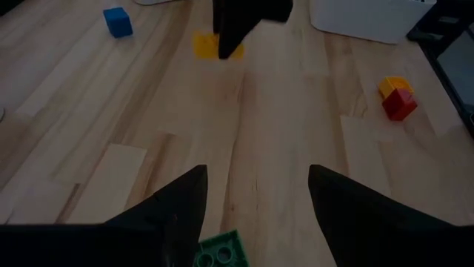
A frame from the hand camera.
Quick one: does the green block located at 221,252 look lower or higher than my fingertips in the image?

lower

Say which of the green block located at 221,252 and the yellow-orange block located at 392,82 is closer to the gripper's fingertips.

green block

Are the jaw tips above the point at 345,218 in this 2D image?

yes

